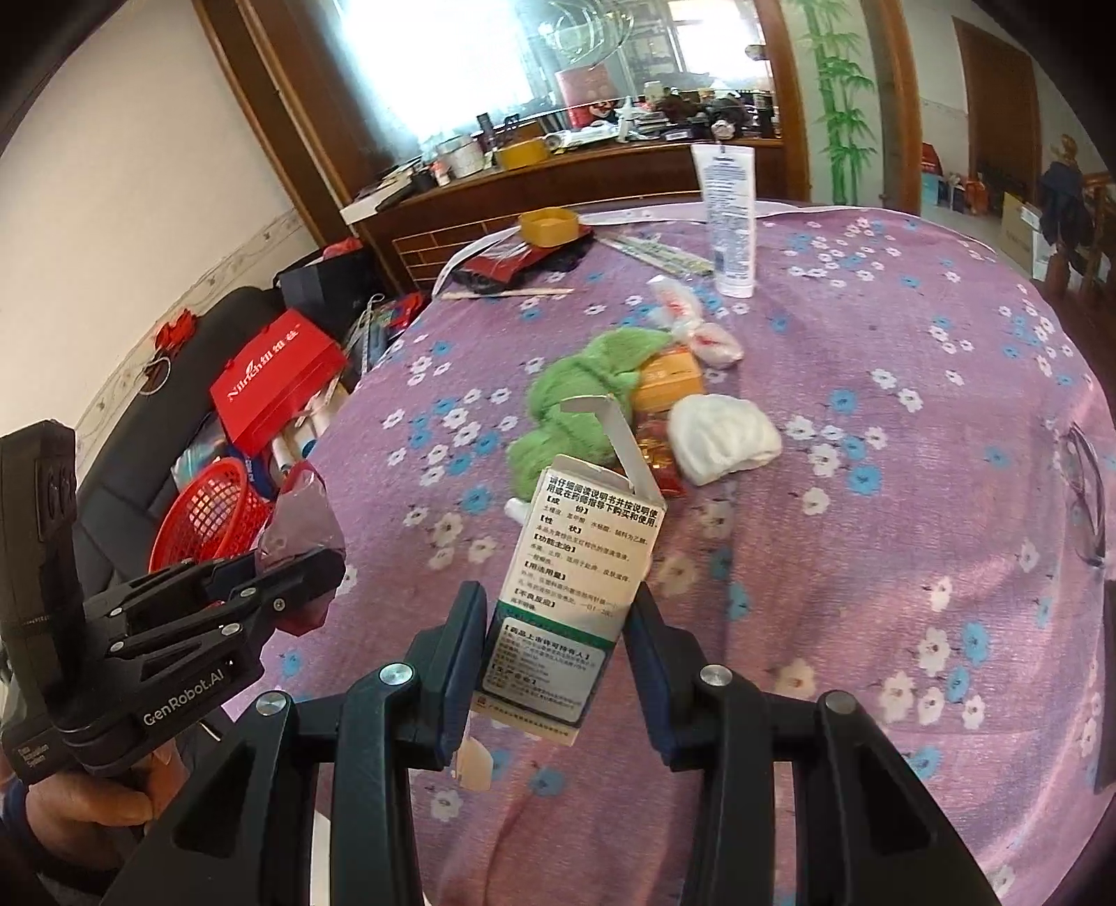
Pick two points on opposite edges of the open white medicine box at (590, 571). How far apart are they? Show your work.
Actual size ≈ 3.5 cm
Edge pixels: (515, 546), (638, 587)
Size in pixels = √((638 − 515)² + (587 − 546)²) = 130 px
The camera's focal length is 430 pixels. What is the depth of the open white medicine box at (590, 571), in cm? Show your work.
Depth = focal length × actual size / size in pixels = 430 × 3.5 / 130 = 11.6 cm
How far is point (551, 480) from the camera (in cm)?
11.4
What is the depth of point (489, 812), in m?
0.170
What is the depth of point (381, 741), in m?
0.061
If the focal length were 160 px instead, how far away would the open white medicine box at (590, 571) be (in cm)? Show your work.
Depth = focal length × actual size / size in pixels = 160 × 3.5 / 130 = 4.3 cm
